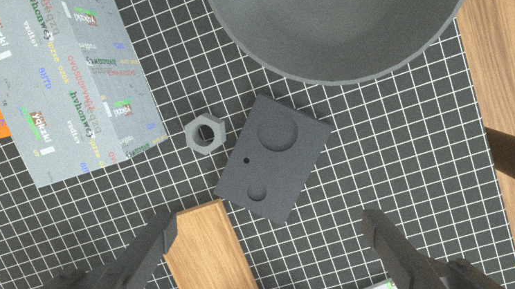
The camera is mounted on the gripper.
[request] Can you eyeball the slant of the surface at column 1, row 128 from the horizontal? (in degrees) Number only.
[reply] 90
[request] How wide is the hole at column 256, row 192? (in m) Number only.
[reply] 0.018
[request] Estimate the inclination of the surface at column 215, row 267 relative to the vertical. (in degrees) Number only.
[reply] 90
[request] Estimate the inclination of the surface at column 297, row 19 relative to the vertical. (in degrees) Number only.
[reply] 76
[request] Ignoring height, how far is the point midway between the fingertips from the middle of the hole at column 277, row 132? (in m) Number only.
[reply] 0.020
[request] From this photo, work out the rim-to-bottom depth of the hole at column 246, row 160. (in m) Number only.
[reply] 0.006
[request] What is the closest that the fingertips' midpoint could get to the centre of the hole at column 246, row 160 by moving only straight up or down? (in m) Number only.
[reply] 0.037
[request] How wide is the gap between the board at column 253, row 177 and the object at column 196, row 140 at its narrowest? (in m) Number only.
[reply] 0.010
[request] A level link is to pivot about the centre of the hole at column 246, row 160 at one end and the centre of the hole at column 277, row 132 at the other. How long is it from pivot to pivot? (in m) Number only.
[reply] 0.040
